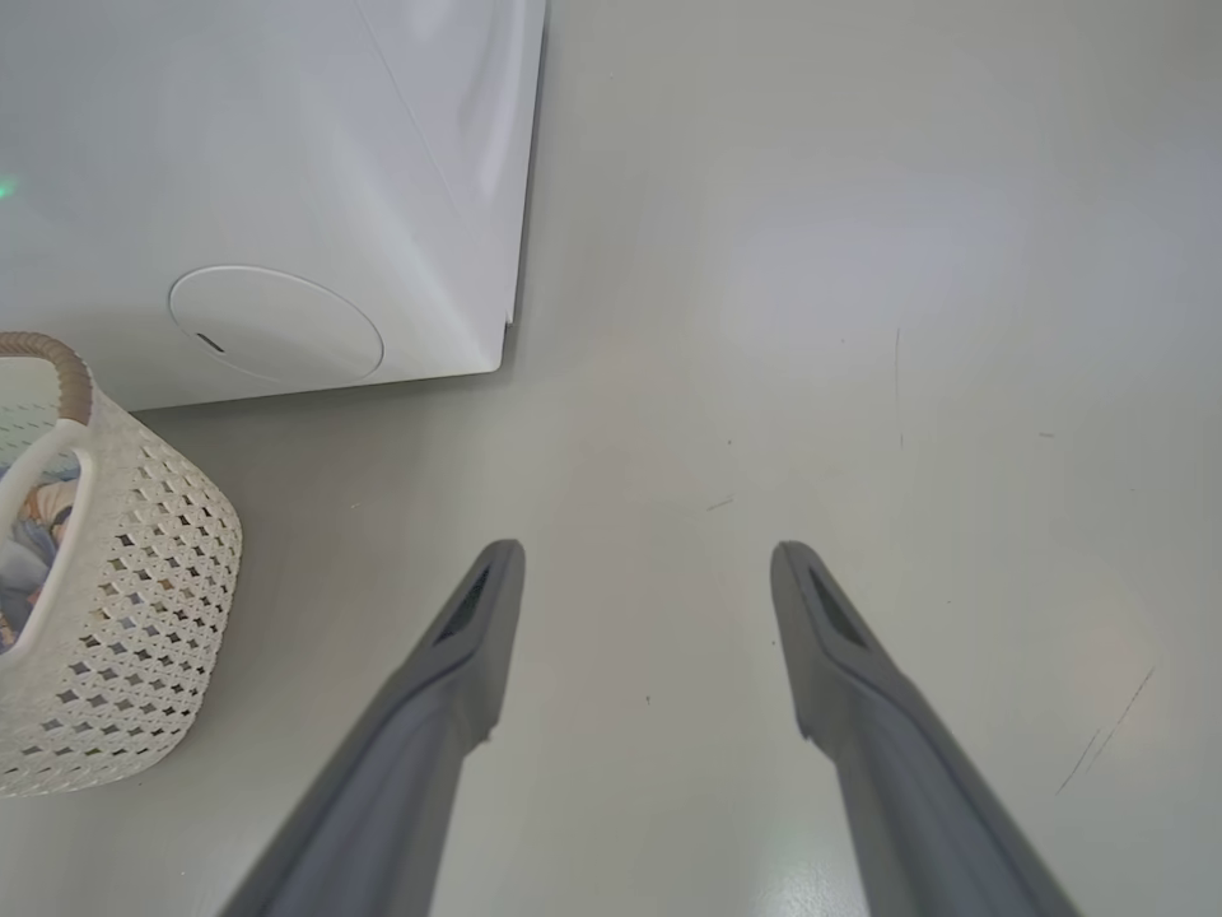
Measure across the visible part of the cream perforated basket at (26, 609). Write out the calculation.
Actual span ≈ 20.8 cm
Opposite edges: (26, 334), (26, 794)
Apparent span = 794 - 334 = 460 px
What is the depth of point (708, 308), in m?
0.39
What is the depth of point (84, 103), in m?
0.21
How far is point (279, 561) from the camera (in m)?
0.37
